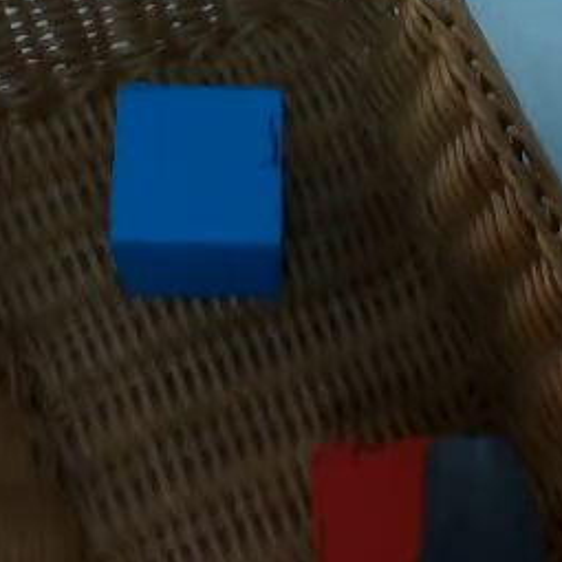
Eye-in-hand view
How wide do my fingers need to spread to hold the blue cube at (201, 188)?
50 mm
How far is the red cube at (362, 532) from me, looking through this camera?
349 mm
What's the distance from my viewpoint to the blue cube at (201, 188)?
383 mm
